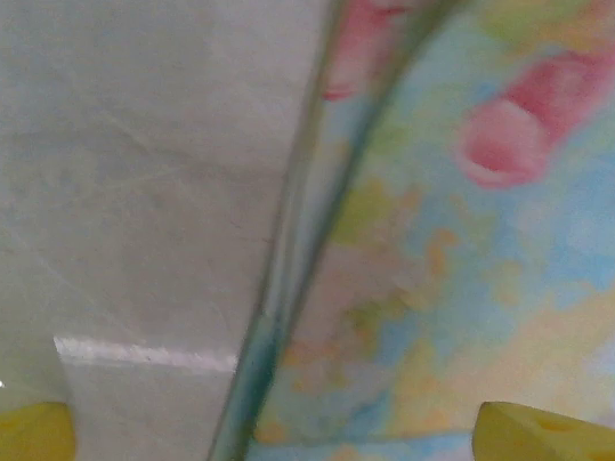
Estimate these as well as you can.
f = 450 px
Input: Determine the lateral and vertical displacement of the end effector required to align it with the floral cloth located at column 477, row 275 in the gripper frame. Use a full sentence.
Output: In the end effector's frame, pointing the fingers straight at the floral cloth located at column 477, row 275 calls for a shift of 5 cm to the right and 2 cm up.
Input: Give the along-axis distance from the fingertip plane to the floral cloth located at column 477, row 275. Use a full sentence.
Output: Projected onto the approach axis, the distance from the fingertips to the floral cloth located at column 477, row 275 comes to 3 cm.
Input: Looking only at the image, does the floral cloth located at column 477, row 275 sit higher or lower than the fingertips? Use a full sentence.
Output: The floral cloth located at column 477, row 275 is higher in the image.
